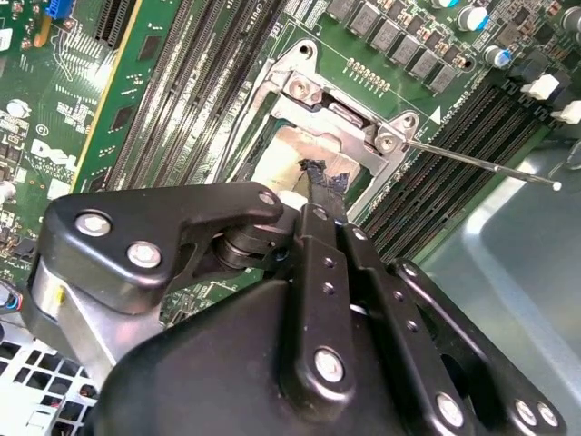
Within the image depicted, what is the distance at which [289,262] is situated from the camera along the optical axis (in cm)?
10.2

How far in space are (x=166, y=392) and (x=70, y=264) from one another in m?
0.03

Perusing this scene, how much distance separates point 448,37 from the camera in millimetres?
144

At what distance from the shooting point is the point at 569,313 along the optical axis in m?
0.13

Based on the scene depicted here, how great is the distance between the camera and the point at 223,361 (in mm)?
62

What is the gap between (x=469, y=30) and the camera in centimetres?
13.7

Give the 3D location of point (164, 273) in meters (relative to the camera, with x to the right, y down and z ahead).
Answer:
(-0.024, 0.011, 0.070)

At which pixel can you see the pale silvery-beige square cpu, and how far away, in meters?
(277,163), 0.163 meters

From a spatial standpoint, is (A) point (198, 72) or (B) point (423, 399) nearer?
(B) point (423, 399)

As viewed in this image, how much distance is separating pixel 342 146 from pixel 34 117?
5.30 inches

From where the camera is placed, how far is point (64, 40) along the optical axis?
13.9 centimetres

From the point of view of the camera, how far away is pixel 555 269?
0.14 meters

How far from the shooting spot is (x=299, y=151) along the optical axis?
0.16 metres

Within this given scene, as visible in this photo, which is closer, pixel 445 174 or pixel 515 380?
pixel 515 380

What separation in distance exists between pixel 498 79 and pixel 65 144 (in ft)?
0.63

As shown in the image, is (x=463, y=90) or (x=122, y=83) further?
(x=463, y=90)

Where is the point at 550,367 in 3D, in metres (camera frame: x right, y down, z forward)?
(0.095, 0.055, 0.130)

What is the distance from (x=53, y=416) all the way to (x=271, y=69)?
0.787 feet
